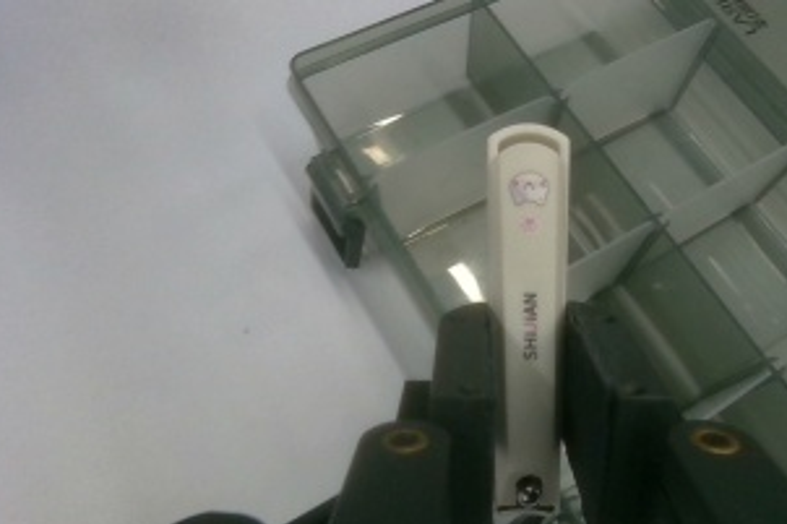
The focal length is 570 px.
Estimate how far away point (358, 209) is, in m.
0.159
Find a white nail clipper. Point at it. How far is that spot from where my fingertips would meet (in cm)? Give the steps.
Where the fingertips would meet: at (518, 345), depth: about 11.2 cm
White nail clipper: at (530, 147), depth: about 8.5 cm
Ahead = object depth - fingertip depth = 8.5 - 11.2 = -2.7 cm
Right of the fingertips: about 0.0 cm
Down from the fingertips: about -3.1 cm
Total distance = sqrt(ahead^2 + right^2 + down^2) = sqrt((-2.7)^2 + 0.0^2 + (-3.1)^2) = 4.1 cm
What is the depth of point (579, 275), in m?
0.155
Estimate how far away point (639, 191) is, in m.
0.205
